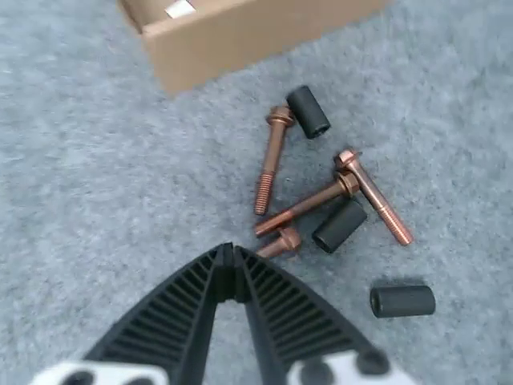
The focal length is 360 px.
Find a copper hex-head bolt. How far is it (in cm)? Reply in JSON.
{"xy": [346, 160], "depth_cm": 23.8}
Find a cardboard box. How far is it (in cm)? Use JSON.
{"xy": [211, 42], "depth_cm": 22.6}
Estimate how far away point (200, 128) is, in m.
0.257
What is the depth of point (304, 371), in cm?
7.3
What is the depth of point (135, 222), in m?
0.239
